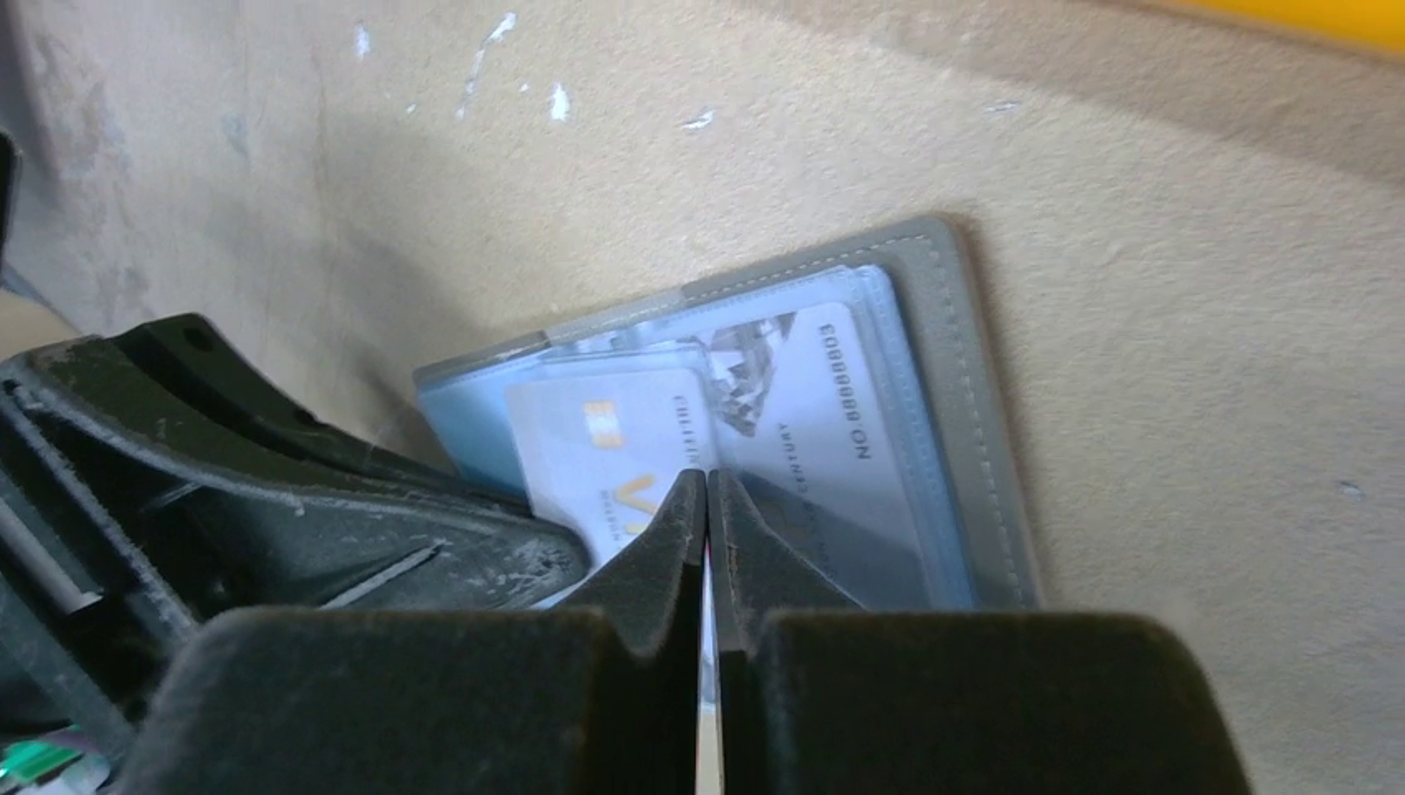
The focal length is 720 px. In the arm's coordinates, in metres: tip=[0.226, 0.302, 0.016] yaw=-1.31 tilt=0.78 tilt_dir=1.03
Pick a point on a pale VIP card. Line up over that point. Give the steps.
Pale VIP card: at (612, 431)
Spot straight below the gripper: (737, 463)
Error right in the image ≈ -0.025 m
Error up in the image ≈ 0.006 m
Image right, in the arm's axes = (cos(yaw), sin(yaw)) = (cos(-1.31), sin(-1.31)) = (0.258, -0.966)
Image up, in the arm's axes = (-sin(yaw), cos(yaw)) = (0.966, 0.258)
Move = error right × image right + error up × image up = -0.025 × (0.258, -0.966) + 0.006 × (0.966, 0.258) = (-0.001, 0.026) m
Target = tip + move = (0.226, 0.302) + (-0.001, 0.026) = (0.225, 0.328) m
Length of the move = √((-0.001)² + 0.026²) = 0.026 m
Lined up before moving (within 0.02 m)? 0.026 ≥ 0.02, so no
